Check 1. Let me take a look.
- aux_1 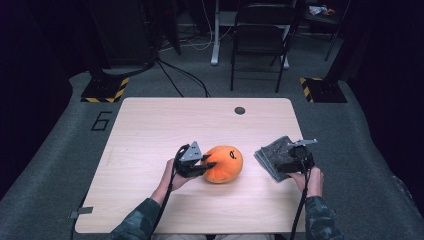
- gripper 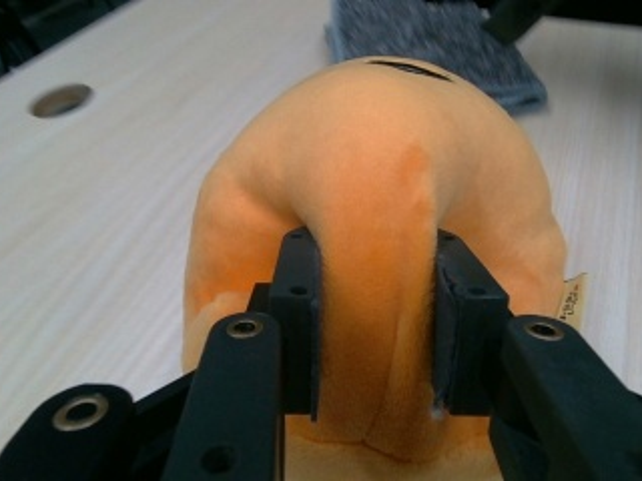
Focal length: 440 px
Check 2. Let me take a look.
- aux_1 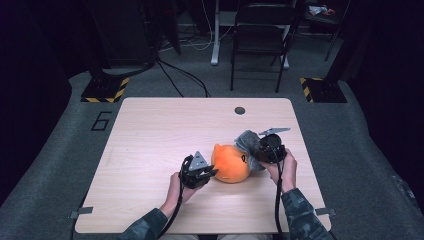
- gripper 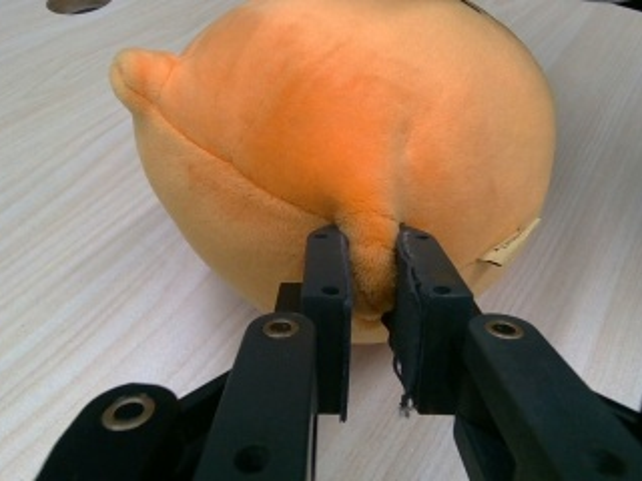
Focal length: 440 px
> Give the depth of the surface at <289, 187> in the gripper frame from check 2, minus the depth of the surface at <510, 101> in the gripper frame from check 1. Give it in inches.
-7.2
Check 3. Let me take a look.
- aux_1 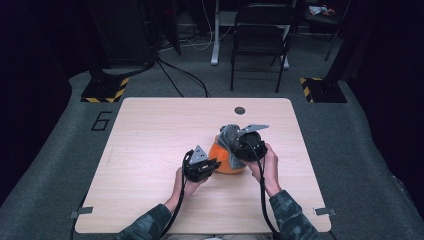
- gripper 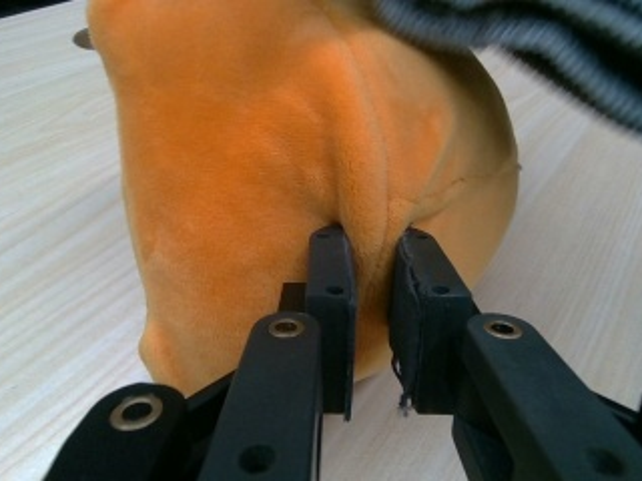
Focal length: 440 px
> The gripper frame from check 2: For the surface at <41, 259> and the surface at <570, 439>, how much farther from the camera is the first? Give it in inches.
5.7
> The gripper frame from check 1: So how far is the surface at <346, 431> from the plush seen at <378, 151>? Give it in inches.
2.4
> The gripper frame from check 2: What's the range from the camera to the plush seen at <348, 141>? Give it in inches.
3.7
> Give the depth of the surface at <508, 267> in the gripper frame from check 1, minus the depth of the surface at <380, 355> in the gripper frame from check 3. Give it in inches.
0.8
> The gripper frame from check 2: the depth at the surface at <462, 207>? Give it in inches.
4.0
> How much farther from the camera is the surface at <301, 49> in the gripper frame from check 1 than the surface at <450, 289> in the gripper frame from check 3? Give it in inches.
11.9
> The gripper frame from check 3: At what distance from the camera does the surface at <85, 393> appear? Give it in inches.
6.0
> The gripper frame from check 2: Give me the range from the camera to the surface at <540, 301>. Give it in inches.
7.0
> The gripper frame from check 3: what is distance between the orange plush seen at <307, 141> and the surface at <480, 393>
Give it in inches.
2.2
